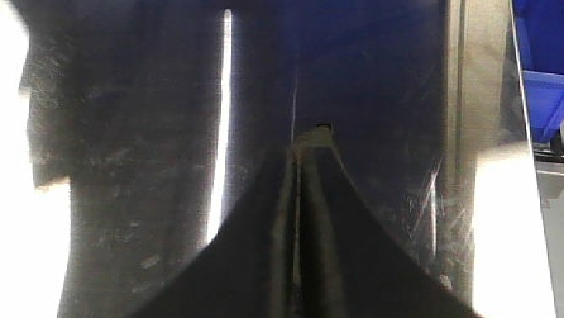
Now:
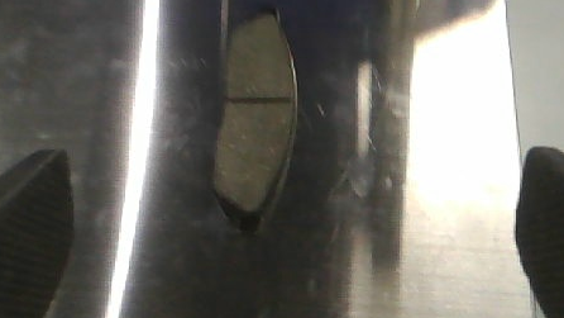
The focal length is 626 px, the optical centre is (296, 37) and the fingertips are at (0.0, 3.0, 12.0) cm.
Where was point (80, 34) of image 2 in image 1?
[168, 144]
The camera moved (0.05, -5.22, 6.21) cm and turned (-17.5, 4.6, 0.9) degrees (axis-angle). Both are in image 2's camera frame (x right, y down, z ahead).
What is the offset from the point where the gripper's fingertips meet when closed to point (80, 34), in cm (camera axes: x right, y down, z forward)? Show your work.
Same point in image 1: (168, 144)
Lens distortion: small
With the camera's turn undone = (168, 144) rotated by (17.5, -4.6, -0.9) degrees = (115, -46)
Disparity in y = -46 - 34 = -80 px
Pixels from centre = -46 - 37 = -83 px
Depth = (focal length * move down - pixels from centre * move ahead) / disparity = (626 * (-5.22) - (-83) * 6.21) / (-80) = (-3267.72 - (-515.43)) / (-80) = -2752.29 / (-80) = 34.4 cm
Right of the camera = (x - centre x) * depth / focal length = (80 - 296) * 34.4 / 626 = -11.9 cm
Down from the camera = (y - centre y) * depth / focal length = (34 - 37) * 34.4 / 626 = -0.2 cm
Offset = (right, down, depth) - fingertips = (-11.9, -0.2, 34.4) - (0.0, 3.0, 12.0) = (-11.9, -3.2, 22.4) cm
Between the fingers? no
